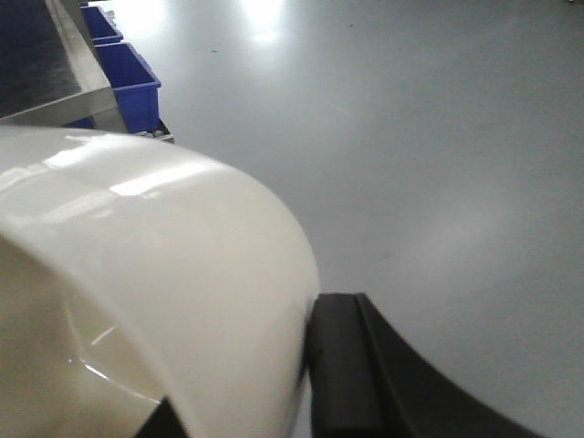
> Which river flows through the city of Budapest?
The Danube
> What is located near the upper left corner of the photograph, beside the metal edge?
There are blue plastic bins near the upper left corner.
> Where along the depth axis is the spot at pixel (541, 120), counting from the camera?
Approximately 181 cm.
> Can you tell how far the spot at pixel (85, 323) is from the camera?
About 18 cm.
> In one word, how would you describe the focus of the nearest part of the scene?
Blurry
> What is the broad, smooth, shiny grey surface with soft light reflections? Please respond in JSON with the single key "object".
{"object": "floor"}
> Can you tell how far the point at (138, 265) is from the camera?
The point at (138, 265) sits about 8 cm away.
